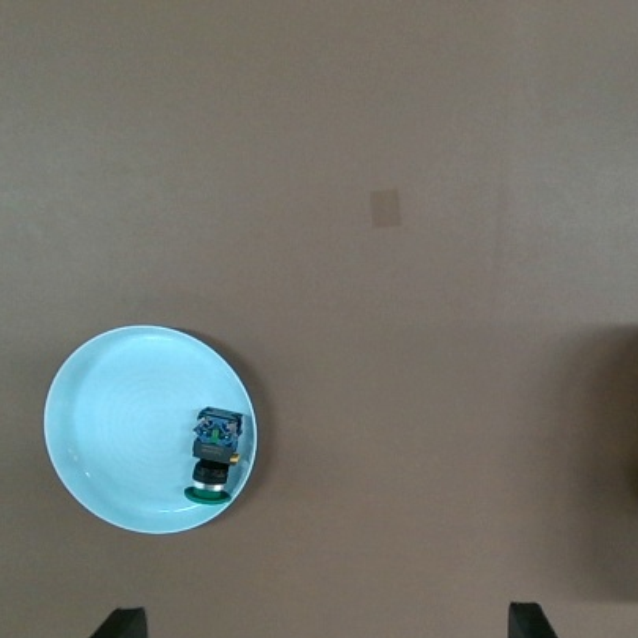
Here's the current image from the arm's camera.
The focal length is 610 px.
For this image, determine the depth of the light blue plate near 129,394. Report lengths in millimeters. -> 537
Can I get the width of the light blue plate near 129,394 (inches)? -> 7.2
